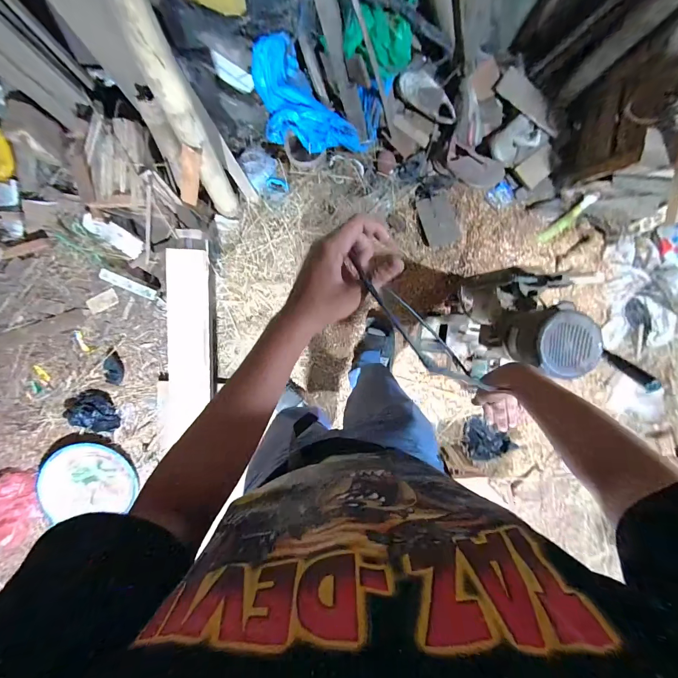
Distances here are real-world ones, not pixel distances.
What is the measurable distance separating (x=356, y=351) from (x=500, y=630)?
1201 mm

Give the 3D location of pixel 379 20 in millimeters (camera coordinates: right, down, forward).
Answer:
(112, -881, 925)

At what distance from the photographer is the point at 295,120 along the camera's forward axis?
1.078 m

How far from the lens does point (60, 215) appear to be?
1.287 metres

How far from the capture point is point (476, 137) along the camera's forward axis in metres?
1.178

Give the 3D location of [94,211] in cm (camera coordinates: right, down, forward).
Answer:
(-90.1, -47.1, 123.5)

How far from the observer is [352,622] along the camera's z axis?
15.8 cm

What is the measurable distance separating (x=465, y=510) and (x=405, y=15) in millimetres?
1247

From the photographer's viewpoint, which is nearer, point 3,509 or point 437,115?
point 437,115

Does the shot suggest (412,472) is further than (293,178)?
No

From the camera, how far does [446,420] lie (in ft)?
4.479

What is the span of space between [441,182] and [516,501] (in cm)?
133.6

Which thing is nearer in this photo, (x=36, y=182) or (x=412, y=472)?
(x=412, y=472)

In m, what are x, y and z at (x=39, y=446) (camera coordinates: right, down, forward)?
(-1.190, 0.429, 1.332)

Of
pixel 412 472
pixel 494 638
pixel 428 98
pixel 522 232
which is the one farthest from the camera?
pixel 522 232

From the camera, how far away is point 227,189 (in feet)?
3.868

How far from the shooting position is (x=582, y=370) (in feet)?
2.113

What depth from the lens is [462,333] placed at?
3.813 ft

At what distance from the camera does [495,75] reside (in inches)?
45.77

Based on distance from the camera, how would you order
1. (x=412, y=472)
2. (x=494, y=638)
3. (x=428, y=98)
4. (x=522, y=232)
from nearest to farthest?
(x=494, y=638)
(x=412, y=472)
(x=428, y=98)
(x=522, y=232)

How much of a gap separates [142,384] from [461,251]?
1365 mm

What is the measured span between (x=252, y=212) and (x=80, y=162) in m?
0.556

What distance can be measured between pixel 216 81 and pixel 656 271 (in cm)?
170.4
